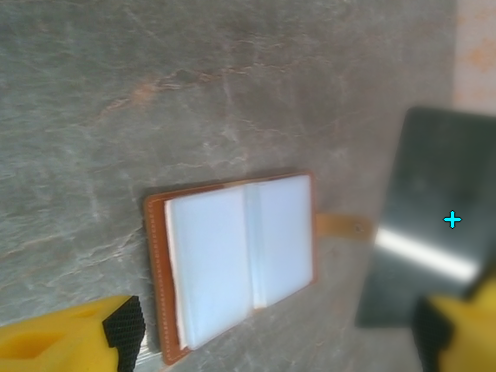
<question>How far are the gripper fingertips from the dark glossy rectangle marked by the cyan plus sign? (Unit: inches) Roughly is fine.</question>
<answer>3</answer>
